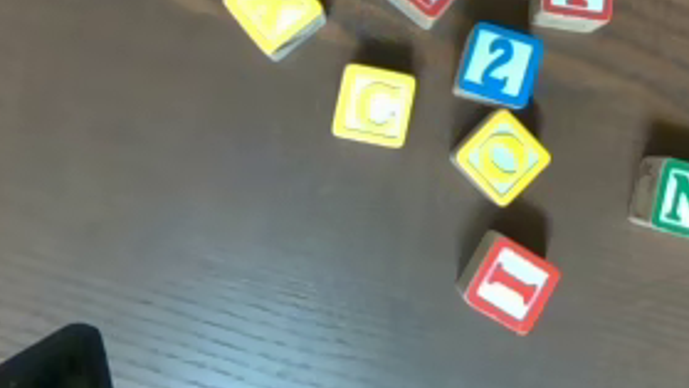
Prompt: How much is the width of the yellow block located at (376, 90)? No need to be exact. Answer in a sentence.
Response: The true width of the yellow block located at (376, 90) is 0.03 metres.

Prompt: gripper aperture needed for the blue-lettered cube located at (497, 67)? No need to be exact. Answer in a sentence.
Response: The real-world width of the blue-lettered cube located at (497, 67) is close to 0.03 metres.

